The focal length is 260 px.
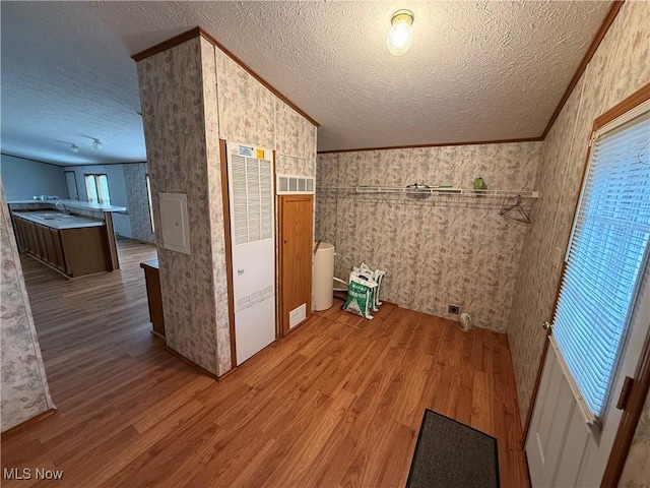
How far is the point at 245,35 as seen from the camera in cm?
161

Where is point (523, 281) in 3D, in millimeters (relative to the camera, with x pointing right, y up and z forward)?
(1934, -361, 2486)

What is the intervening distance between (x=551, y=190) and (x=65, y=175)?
41.2ft

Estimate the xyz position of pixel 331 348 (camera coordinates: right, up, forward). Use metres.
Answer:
(0.07, -1.07, 2.62)

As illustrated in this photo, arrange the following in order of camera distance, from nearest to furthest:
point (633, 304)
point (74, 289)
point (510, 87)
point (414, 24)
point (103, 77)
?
point (633, 304) < point (414, 24) < point (510, 87) < point (103, 77) < point (74, 289)

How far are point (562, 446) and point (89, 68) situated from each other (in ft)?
13.0

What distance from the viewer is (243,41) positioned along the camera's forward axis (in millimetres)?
1664

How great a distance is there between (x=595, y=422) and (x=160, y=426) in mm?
2287

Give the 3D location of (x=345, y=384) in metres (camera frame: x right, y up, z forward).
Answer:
(0.18, -1.18, 2.15)

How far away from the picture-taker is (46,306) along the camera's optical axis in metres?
3.27

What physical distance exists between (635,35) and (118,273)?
6230 mm

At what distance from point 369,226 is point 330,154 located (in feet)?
4.04

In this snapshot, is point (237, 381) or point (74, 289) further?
point (74, 289)

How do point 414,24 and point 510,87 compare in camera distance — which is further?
point 510,87

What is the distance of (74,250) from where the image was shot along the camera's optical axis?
421 centimetres

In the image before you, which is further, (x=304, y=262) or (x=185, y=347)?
(x=304, y=262)

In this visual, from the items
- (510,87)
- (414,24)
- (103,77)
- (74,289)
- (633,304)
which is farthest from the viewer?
(74,289)

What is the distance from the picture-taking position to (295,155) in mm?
2592

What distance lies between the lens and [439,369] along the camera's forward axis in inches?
92.7

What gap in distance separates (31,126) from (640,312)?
689 centimetres

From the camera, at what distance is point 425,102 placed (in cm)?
219

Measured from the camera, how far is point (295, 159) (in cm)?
260

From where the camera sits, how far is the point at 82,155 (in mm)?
6230
